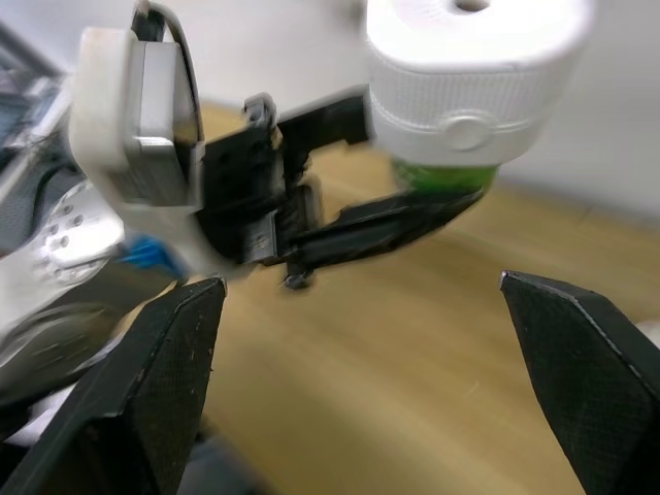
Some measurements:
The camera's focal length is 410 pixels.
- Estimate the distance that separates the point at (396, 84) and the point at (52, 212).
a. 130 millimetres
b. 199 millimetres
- b. 199 millimetres
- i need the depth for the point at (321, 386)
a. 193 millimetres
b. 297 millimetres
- b. 297 millimetres
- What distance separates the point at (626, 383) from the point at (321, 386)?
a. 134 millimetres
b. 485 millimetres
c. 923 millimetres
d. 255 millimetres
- d. 255 millimetres
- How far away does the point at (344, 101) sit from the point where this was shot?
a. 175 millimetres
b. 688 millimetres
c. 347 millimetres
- a. 175 millimetres
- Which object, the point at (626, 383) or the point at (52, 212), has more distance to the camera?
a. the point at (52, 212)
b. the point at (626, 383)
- a. the point at (52, 212)
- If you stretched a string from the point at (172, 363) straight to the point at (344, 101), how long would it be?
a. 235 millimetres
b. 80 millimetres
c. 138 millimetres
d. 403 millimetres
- c. 138 millimetres
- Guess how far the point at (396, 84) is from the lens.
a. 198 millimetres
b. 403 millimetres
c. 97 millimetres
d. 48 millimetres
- c. 97 millimetres
